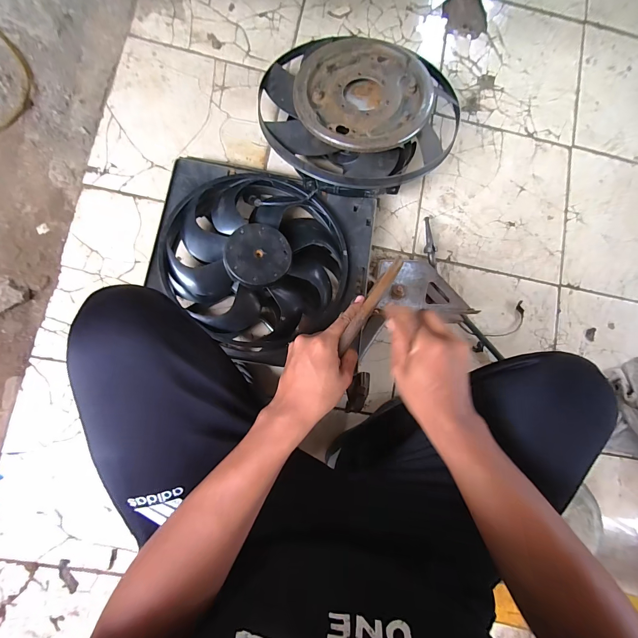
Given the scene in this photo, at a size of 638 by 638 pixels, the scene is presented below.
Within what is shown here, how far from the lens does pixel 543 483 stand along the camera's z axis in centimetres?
37.0

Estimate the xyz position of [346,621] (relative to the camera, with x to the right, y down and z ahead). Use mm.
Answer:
(24, 265, 278)

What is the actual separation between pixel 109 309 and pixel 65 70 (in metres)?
0.745

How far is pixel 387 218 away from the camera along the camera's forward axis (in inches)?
31.13

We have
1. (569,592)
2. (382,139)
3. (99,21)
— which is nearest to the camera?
(569,592)

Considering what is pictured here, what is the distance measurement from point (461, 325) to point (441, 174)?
0.389 metres

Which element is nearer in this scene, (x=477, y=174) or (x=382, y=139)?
(x=382, y=139)

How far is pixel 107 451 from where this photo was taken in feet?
1.091

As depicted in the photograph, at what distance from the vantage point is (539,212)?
0.834 metres

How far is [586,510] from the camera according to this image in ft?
2.083

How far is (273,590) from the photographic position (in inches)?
11.89

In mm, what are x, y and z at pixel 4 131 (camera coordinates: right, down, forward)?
(-689, -410, 697)

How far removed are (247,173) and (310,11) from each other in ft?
1.543

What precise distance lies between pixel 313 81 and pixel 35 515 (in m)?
1.057

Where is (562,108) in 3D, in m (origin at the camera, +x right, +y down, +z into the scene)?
(0.651, -0.562, 0.852)

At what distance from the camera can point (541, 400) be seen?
0.382 m

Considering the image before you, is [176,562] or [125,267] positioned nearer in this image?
[176,562]

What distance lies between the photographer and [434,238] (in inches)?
31.43

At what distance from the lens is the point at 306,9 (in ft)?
2.608

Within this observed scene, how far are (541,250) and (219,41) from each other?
0.953 metres

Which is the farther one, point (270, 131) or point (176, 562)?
point (270, 131)

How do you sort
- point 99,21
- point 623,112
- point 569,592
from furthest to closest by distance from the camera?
1. point 623,112
2. point 99,21
3. point 569,592

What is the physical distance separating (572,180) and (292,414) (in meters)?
0.976
